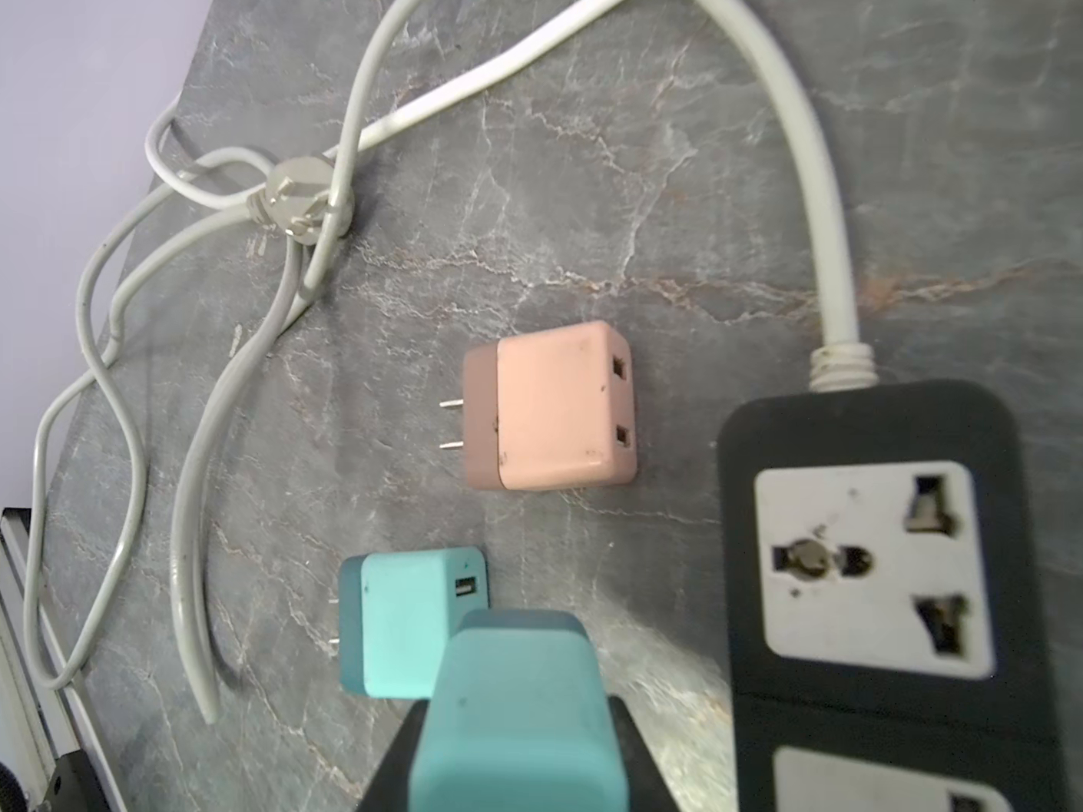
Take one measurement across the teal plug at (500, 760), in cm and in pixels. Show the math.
Real size ≈ 2.5 cm
Endpoints: (414, 760), (622, 760)
Size in the image = 622 − 414 = 208 px
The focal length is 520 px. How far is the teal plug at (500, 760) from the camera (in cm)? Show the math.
Distance = focal length × real size ÷ size in the image = 520 × 2.5 ÷ 208 = 6.2 cm
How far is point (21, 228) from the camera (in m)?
0.36
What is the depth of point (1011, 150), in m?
0.12
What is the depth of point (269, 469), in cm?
24.7
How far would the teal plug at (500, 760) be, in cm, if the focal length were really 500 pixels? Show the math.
Distance = focal length × real size ÷ size in the image = 500 × 2.5 ÷ 208 = 6.0 cm
